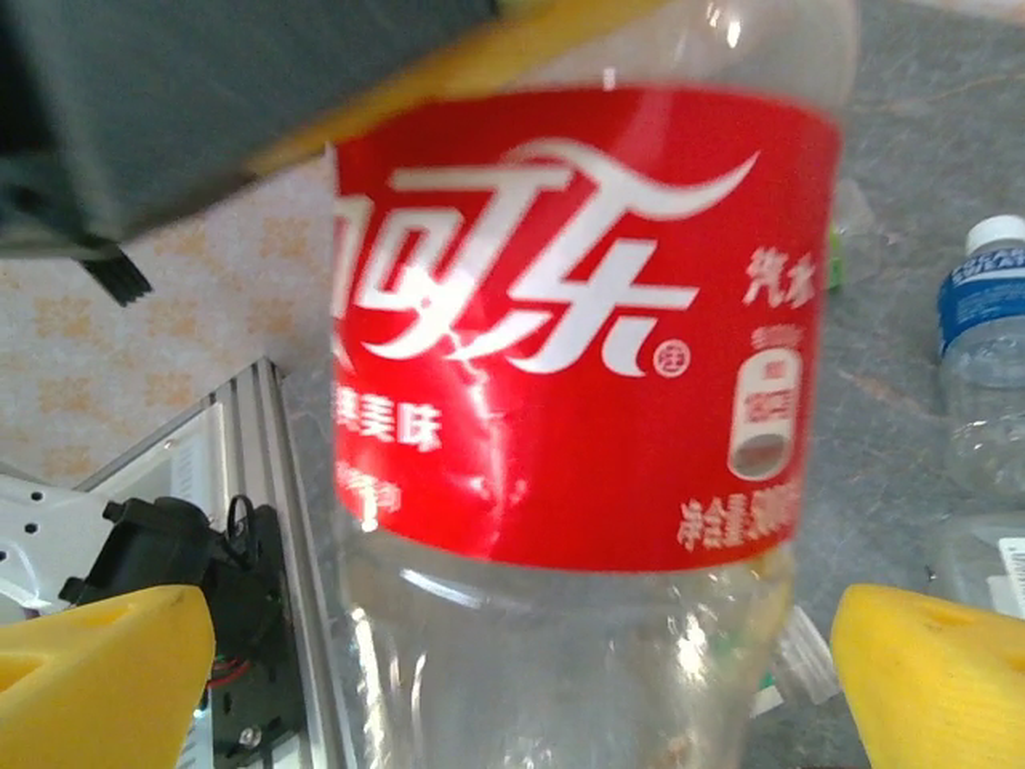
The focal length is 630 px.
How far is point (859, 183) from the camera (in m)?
0.471
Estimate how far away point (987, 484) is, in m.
0.307
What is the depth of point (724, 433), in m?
0.061
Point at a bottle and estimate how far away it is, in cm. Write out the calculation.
Location: (564, 604)
Opposite edges: (337, 384), (809, 384)
Span in pixels = 809 - 337 = 472 px
Actual span ≈ 5.2 cm
Distance = focal length · actual span / span in pixels = 630 · 5.2 / 472 = 6.9 cm
